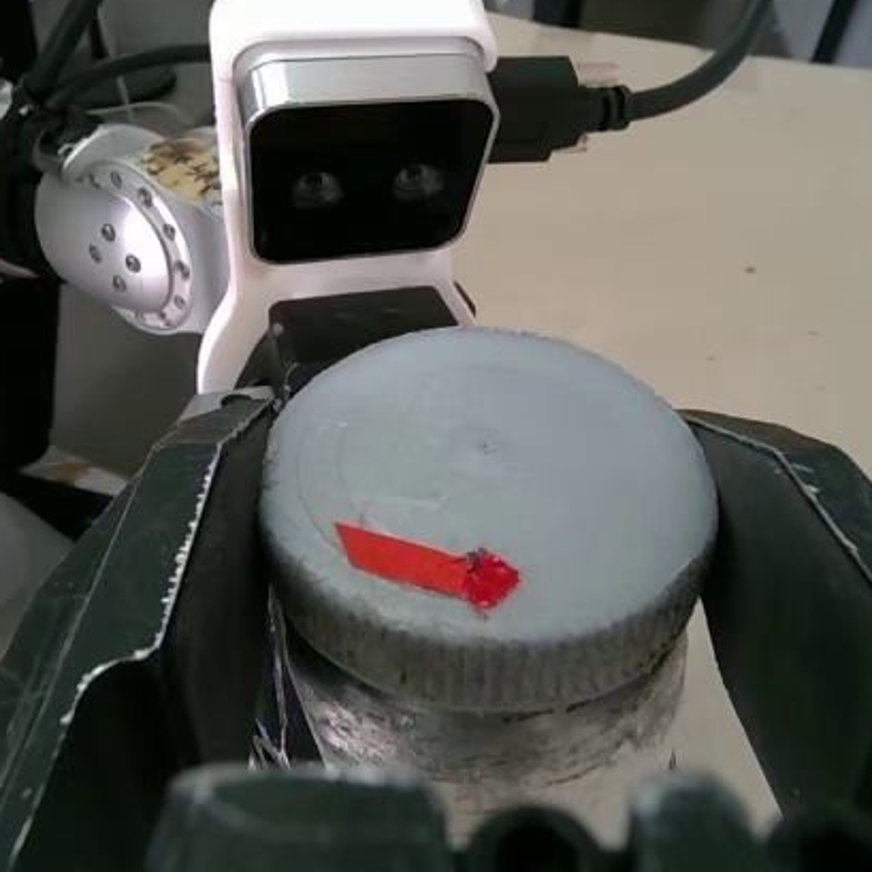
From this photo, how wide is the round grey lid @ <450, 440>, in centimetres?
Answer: 4.4 cm
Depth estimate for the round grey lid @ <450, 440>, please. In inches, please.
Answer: 3.6 in
